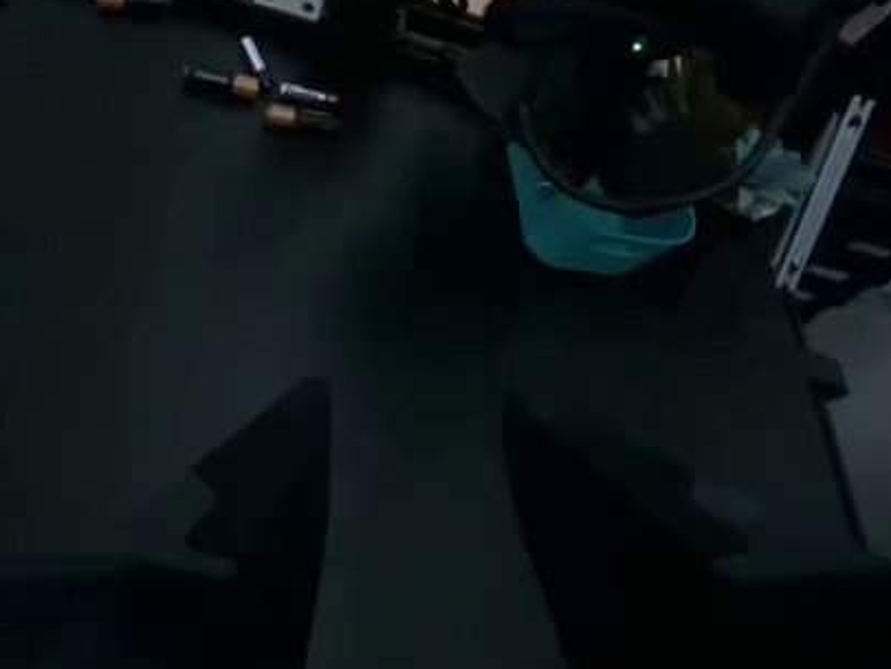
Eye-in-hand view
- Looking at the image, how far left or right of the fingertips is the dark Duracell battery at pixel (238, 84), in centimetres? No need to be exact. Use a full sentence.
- The left/right gap between the gripper fingers and the dark Duracell battery at pixel (238, 84) measures 8 cm left.
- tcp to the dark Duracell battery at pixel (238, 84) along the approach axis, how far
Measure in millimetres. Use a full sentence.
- Counting only the direction the gripper points, the dark Duracell battery at pixel (238, 84) is ahead of the jaw tips by 396 mm.
